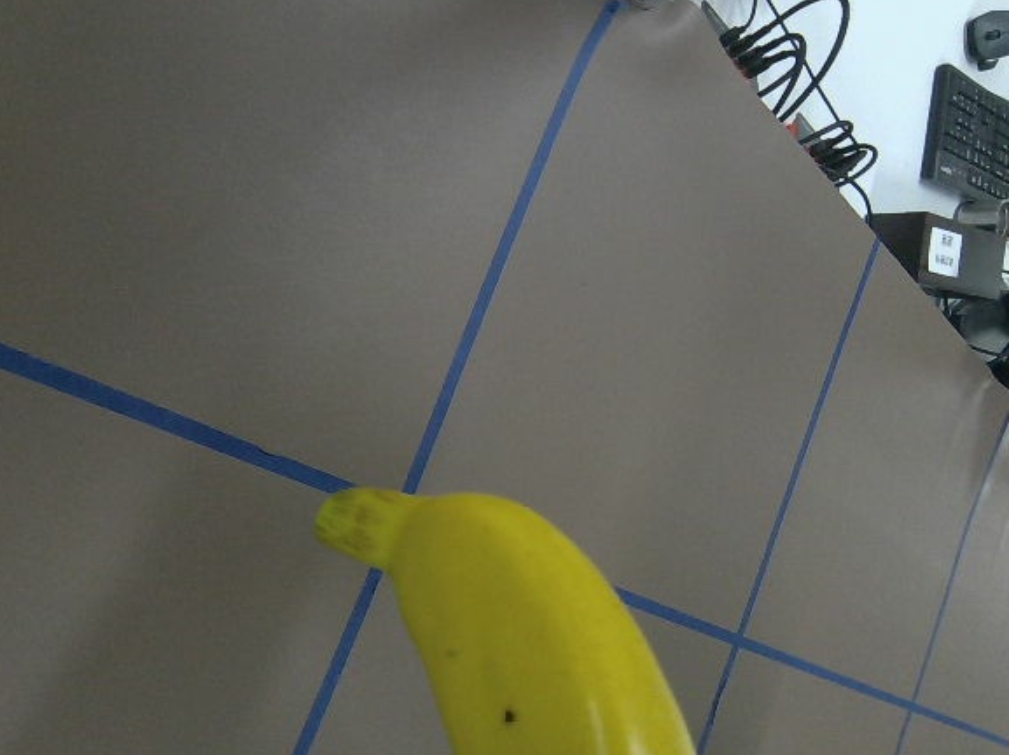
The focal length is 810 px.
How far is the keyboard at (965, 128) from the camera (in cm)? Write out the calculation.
True span ≈ 15.5 cm
Opposite edges: (965, 74), (965, 196)
Apparent span = 196 − 74 = 122 px
Distance = focal length × true span ÷ apparent span = 810 × 15.5 ÷ 122 = 102.9 cm
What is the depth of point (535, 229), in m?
0.520
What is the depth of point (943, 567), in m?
0.950
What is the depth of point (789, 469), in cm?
72.9
